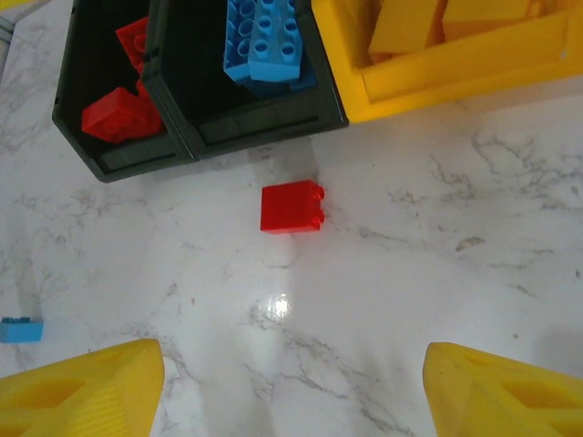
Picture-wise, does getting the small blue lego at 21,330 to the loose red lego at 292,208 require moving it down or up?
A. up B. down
A
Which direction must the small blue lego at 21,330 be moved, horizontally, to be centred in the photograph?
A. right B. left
A
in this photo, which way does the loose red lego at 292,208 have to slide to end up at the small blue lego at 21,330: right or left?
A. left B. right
A
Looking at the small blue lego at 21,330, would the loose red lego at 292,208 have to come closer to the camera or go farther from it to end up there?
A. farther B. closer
A
